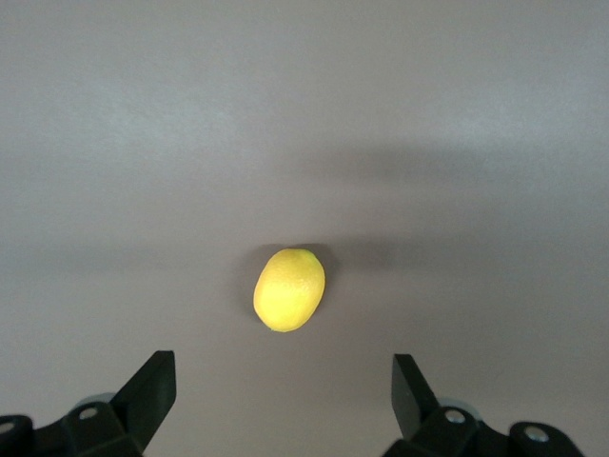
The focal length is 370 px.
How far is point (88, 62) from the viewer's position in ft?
1.086

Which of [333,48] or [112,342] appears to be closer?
[333,48]

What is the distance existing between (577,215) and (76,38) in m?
0.513

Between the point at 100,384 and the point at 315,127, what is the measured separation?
1.193 ft

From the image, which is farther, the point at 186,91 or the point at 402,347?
the point at 402,347

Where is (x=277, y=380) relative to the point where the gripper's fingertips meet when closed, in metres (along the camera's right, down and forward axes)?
(-0.023, 0.103, 0.248)

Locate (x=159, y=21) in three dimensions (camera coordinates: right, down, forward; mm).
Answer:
(-132, -188, 325)

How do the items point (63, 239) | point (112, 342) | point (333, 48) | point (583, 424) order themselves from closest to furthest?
point (333, 48) < point (63, 239) < point (112, 342) < point (583, 424)

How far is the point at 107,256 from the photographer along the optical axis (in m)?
0.373

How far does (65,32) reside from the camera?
325mm

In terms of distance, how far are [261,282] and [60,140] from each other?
0.233m

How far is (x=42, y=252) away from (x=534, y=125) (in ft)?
1.661

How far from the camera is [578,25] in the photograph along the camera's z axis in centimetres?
33.7

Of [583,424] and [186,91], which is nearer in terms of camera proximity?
[186,91]

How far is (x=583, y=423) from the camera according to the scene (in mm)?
438

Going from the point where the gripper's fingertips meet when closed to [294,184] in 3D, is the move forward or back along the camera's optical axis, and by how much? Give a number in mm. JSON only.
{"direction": "forward", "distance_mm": 199}

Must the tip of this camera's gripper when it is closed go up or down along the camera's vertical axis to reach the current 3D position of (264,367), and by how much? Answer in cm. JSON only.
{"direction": "down", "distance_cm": 8.8}

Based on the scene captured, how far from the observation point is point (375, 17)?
1.084 ft

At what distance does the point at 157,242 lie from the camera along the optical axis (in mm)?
372

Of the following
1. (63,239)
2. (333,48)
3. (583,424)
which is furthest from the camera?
(583,424)

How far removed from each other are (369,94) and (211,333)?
0.960ft

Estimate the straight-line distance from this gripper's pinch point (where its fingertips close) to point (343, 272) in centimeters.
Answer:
22.7

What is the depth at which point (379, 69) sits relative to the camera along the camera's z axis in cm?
34.1

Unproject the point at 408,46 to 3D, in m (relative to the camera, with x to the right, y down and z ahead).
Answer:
(0.093, -0.171, 0.337)

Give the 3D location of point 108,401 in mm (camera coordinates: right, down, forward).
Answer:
(-63, 53, 115)

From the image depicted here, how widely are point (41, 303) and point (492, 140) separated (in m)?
0.489

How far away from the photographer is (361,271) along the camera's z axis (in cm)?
38.6
